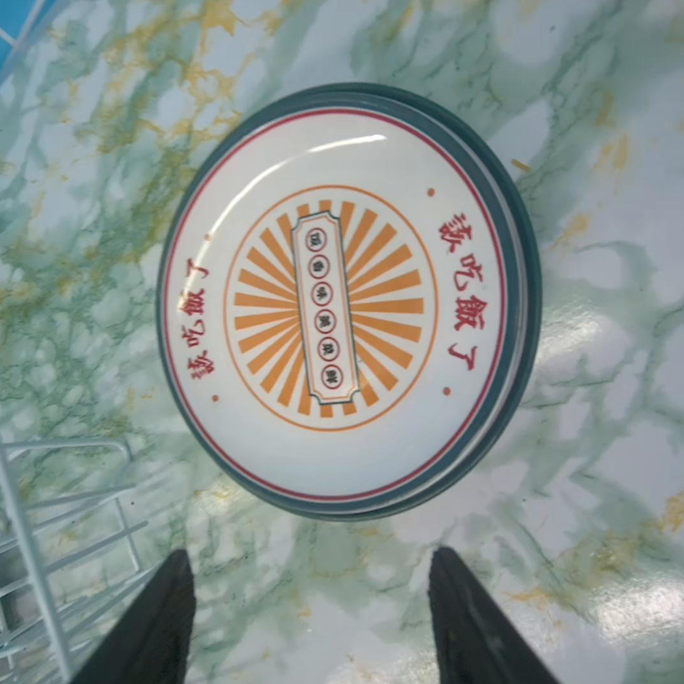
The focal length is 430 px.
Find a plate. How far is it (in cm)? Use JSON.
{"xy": [349, 290], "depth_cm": 21.1}
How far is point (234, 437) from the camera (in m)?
0.23
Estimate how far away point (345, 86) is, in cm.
20.8
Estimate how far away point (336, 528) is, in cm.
24.2
